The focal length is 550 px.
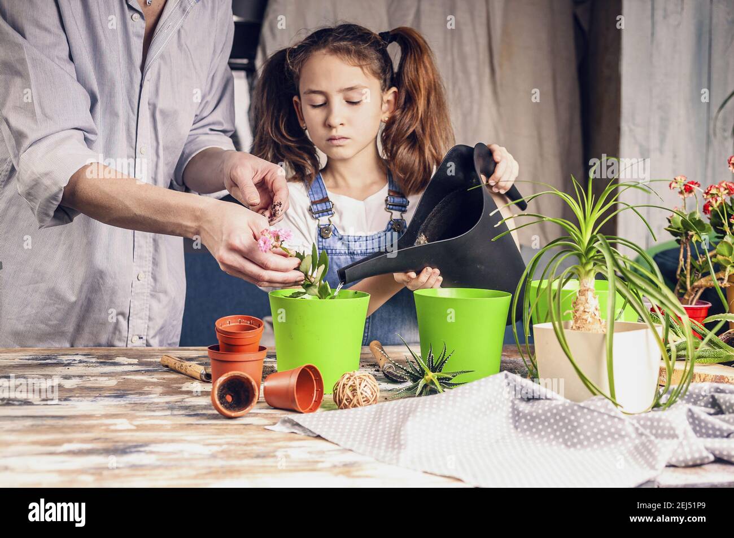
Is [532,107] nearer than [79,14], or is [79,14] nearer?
[79,14]

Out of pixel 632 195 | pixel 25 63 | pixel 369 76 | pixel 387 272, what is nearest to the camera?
pixel 387 272

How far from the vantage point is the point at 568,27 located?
72.1 inches

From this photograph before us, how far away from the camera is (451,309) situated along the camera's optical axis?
915 mm

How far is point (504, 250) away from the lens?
3.85ft

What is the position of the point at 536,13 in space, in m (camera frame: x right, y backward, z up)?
(0.55, -1.81, 0.83)

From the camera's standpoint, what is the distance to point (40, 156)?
1.26m

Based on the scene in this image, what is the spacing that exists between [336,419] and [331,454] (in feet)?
0.28

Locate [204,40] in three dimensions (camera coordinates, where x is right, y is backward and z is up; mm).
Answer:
(-486, -1649, 683)

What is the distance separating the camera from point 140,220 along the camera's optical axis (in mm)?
1271

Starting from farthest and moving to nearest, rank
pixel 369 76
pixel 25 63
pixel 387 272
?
pixel 369 76 > pixel 25 63 > pixel 387 272

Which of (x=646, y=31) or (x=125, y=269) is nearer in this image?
(x=125, y=269)

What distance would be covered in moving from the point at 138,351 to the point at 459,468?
83 cm

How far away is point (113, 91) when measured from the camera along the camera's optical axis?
4.98ft

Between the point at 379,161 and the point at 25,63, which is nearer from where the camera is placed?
the point at 25,63

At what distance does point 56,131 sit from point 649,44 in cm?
183

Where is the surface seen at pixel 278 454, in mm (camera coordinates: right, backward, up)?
(-100, -628, -211)

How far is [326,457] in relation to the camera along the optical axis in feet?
2.07

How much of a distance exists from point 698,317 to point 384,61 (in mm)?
1106

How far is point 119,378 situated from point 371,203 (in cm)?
95

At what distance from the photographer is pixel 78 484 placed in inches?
21.5

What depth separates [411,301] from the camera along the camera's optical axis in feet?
5.67

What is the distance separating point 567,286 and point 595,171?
0.97 m
